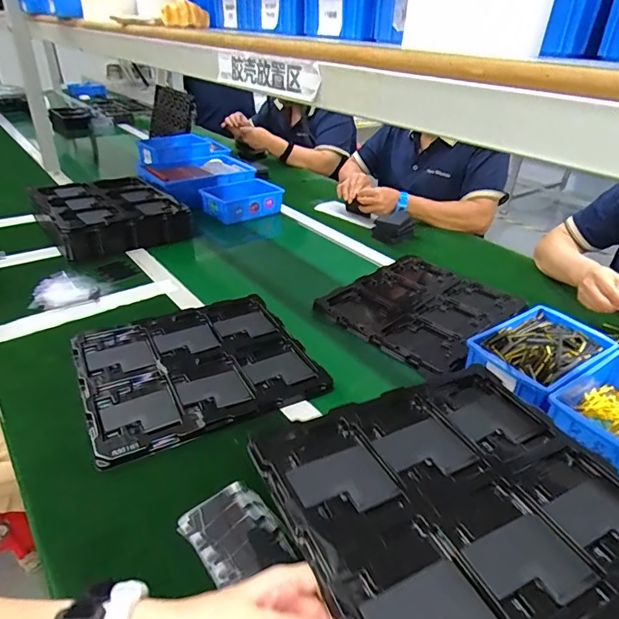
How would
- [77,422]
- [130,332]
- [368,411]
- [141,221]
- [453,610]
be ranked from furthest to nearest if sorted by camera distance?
[141,221], [130,332], [77,422], [368,411], [453,610]

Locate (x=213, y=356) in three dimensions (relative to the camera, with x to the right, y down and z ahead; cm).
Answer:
(-14.9, 7.4, 71.0)

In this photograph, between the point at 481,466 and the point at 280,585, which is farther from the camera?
the point at 481,466

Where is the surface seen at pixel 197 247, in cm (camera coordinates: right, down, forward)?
(-26.4, -14.5, 107.0)

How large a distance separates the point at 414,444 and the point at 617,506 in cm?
19.4

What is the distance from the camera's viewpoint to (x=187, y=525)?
47.9 cm

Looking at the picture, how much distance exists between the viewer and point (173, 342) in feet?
2.431

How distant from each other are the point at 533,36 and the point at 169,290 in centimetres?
71.2

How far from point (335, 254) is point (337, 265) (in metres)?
0.039

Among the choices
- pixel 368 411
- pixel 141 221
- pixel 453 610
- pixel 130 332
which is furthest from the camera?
pixel 141 221

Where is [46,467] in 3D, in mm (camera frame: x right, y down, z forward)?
(-308, 185, 533)

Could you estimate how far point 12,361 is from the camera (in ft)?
2.193

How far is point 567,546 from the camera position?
39.3 cm

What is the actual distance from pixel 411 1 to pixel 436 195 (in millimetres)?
1012

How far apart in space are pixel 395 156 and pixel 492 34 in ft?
3.667

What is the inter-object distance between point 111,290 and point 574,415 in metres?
0.796

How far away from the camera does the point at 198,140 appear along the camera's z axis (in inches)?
55.58

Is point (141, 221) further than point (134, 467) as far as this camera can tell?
Yes

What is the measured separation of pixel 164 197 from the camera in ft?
3.701

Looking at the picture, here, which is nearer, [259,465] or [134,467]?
[259,465]

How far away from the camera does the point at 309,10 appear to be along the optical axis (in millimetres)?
712

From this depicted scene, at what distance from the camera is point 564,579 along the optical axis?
0.368 m

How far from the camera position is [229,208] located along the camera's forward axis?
1.206m
